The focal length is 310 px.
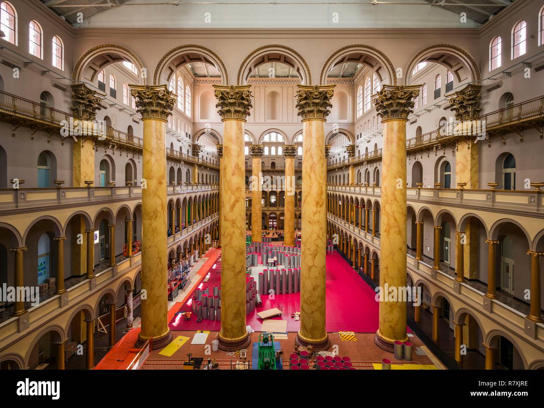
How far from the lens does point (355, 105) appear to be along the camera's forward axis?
1383 inches

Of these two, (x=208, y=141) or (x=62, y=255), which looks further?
(x=208, y=141)

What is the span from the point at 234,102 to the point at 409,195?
1236 centimetres

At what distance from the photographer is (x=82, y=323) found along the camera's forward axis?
14609 millimetres

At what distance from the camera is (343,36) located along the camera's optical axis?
1252 centimetres

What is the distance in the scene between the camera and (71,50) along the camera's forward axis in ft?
47.2

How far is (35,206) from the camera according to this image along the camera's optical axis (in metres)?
10.6

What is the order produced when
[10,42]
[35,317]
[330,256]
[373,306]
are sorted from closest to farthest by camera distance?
1. [35,317]
2. [10,42]
3. [373,306]
4. [330,256]

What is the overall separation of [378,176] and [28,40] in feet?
91.2

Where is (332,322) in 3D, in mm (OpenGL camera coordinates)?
(3173, -6177, -15935)

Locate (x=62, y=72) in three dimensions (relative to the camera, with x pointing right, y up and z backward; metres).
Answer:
(-9.88, 6.20, -14.44)

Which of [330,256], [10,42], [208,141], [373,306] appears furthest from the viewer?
[208,141]

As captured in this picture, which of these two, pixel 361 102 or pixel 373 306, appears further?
pixel 361 102

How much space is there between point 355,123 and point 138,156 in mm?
23734

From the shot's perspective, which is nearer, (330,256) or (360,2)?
(360,2)

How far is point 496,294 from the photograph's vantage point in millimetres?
12610

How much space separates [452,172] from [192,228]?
22.1 m

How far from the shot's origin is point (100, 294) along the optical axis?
13.8m

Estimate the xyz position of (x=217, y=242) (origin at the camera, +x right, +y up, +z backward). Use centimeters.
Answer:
(-664, -475, -3729)

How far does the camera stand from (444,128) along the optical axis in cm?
1859

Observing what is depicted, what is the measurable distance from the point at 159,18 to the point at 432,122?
1739 cm

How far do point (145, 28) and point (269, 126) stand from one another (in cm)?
2171

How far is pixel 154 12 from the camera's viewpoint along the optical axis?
12.7m
